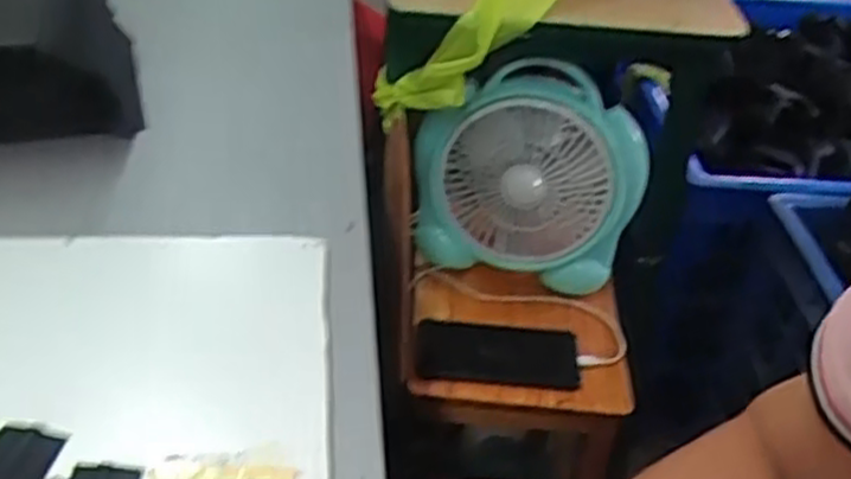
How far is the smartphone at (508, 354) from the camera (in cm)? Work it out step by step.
Edges: (416, 349), (576, 361)
Real size across the line of sight ≈ 16.7 cm
Size in pixels = √((576 - 416)² + (361 - 349)²) = 160 px
Focal length ≈ 890 px
Depth = focal length × real size / size in pixels = 890 × 16.7 / 160 = 92.9 cm
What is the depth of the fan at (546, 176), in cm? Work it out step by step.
Edges: (558, 59), (558, 293)
Real size across the line of sight ≈ 25.5 cm
Size in pixels = 293 - 59 = 234 px
Depth = focal length × real size / size in pixels = 890 × 25.5 / 234 = 97.0 cm
